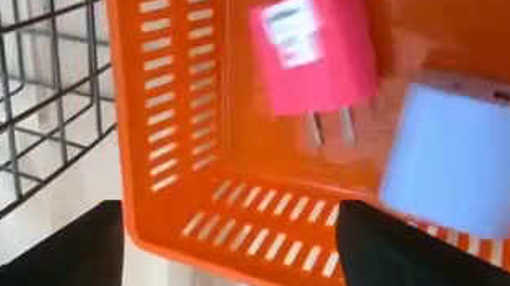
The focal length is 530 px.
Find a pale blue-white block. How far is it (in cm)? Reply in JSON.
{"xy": [468, 153], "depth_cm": 15.8}
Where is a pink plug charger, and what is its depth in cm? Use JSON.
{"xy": [314, 56], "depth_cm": 16.6}
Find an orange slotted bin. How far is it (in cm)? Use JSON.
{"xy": [184, 80], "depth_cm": 20.9}
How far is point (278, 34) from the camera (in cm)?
17.0
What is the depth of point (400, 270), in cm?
8.1
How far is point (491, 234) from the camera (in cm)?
16.4
